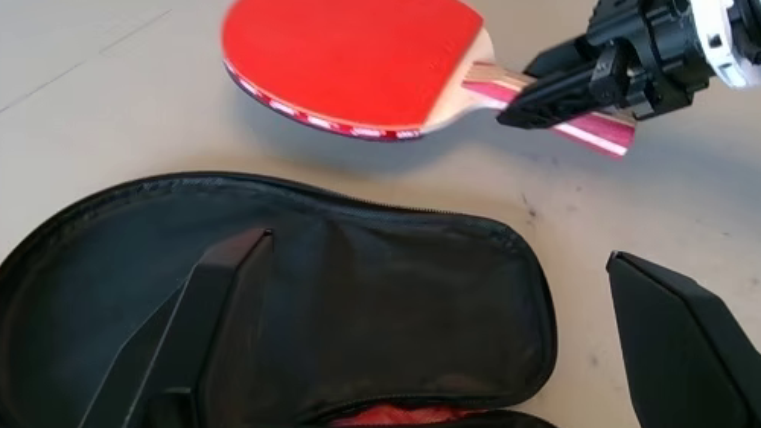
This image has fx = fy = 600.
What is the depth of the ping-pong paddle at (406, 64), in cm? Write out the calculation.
Physical size ≈ 19.3 cm
Opposite edges: (225, 17), (517, 94)
Size in pixels = √((517 - 225)² + (94 - 17)²) = 302 px
Depth = focal length · physical size / size in pixels = 600 · 19.3 / 302 = 38.3 cm
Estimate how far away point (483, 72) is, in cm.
36.8
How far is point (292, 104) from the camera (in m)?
0.345
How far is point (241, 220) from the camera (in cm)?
33.3
